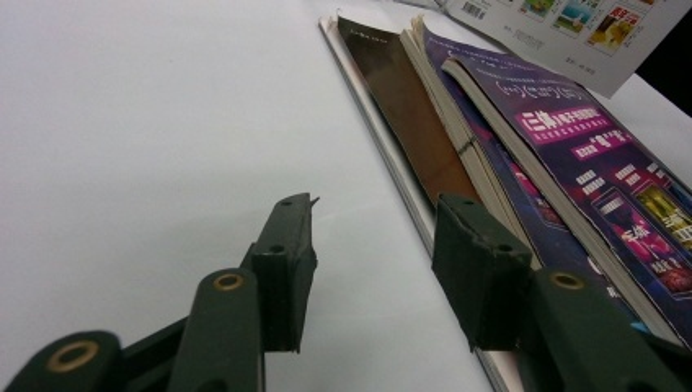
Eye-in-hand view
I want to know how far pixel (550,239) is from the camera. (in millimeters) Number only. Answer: 173
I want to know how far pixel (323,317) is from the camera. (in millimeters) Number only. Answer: 126
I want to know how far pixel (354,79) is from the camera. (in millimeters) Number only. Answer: 219
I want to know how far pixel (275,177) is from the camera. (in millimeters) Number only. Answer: 157
